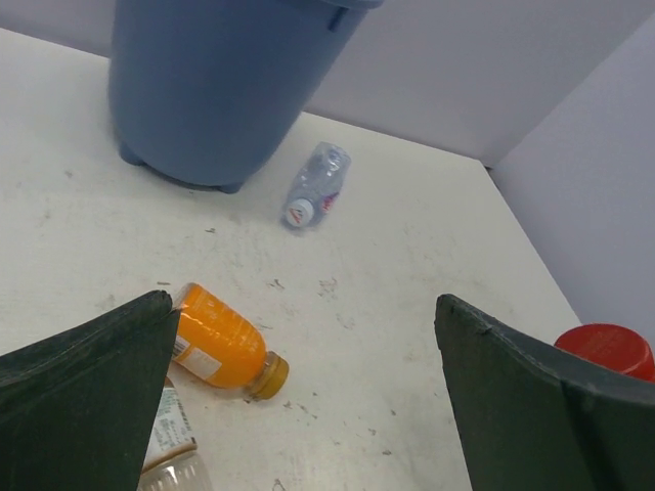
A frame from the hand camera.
Prompt: Order the spot at pixel column 519, row 381 and the spot at pixel column 547, row 64 by distance to the camera: which is closest?
Response: the spot at pixel column 519, row 381

Prompt: What's the camera's distance to the spot at pixel column 88, row 285?
Response: ~39.1 cm

Prompt: Is the spot at pixel column 186, row 439 set back farther from the camera than the spot at pixel column 225, row 324? Answer yes or no.
Response: no

